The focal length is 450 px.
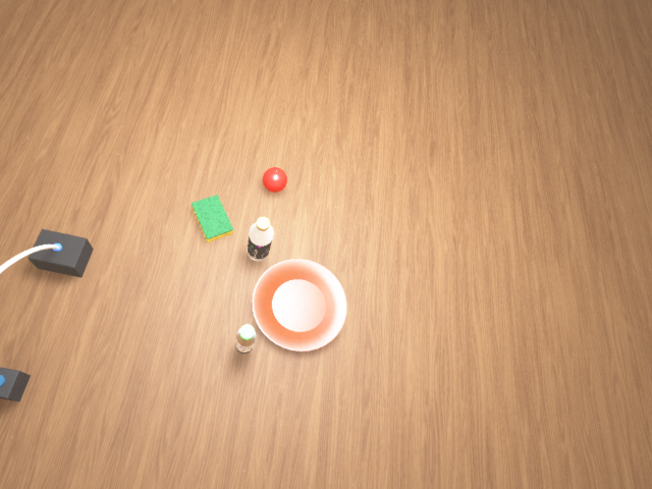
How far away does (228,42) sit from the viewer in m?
1.45

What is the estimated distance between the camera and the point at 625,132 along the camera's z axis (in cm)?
164.4

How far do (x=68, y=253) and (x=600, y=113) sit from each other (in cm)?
175.7

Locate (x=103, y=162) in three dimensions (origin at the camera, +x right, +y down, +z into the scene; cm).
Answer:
(-59.9, -22.0, 117.8)

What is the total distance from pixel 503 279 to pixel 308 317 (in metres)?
0.57

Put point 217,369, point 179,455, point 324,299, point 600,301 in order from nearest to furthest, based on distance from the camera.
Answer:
1. point 179,455
2. point 217,369
3. point 324,299
4. point 600,301

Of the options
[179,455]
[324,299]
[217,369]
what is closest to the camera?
[179,455]

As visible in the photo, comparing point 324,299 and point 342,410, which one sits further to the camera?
point 324,299

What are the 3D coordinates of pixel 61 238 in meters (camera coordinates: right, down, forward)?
(-0.609, -0.012, 1.002)

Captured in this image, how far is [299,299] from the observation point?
112.8cm

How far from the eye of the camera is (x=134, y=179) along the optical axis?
117.6 cm

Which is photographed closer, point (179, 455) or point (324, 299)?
point (179, 455)

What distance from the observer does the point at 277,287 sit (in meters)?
1.13

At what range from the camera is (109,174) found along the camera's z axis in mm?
1166

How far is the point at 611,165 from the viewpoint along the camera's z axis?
1561 mm

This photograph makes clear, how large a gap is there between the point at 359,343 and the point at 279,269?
0.883 feet

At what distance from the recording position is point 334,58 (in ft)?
4.97

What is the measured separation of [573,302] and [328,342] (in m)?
0.71

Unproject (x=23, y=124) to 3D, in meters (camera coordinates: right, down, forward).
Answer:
(-0.820, -0.324, 1.175)

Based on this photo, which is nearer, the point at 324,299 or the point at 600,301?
the point at 324,299

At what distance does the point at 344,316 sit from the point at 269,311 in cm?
18.6

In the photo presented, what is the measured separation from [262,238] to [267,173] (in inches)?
9.30

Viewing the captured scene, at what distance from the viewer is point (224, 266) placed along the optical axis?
1.13m
